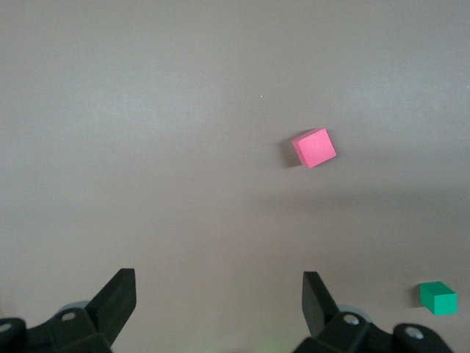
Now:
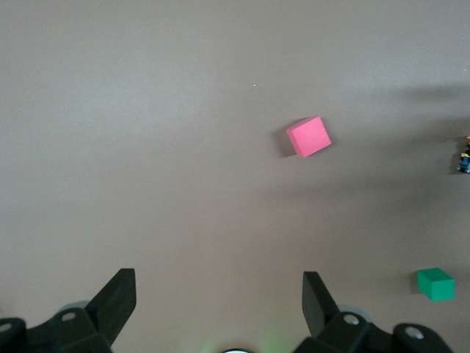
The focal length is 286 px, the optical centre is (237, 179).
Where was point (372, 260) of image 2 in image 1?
[375, 272]
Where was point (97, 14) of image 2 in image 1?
[110, 24]
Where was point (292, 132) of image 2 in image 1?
[298, 143]
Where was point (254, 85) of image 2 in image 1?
[261, 96]
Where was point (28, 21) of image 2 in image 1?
[43, 30]
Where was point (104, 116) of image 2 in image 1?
[113, 123]
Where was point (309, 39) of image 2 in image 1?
[316, 53]
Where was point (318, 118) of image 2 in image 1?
[323, 129]
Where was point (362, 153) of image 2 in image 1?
[366, 165]
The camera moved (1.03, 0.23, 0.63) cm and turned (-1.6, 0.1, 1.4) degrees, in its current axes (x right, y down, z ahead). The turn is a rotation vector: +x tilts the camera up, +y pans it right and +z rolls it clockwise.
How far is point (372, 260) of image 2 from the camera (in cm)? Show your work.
Same point in image 1: (375, 272)
Lens distortion: small
Without the rotation = (375, 272) rotated by (1.6, -0.1, -1.4) degrees = (375, 260)
Shift in x = 375 − 372 = 3 px, too small to triangulate
Depth by eye ≈ 66.6 cm
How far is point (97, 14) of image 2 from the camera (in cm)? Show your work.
Same point in image 1: (110, 24)
Lens distortion: small
Without the rotation = (110, 24) rotated by (1.6, -0.1, -1.4) degrees = (104, 17)
Shift in x = 104 − 97 = 7 px, too small to triangulate
Depth by eye ≈ 55.2 cm
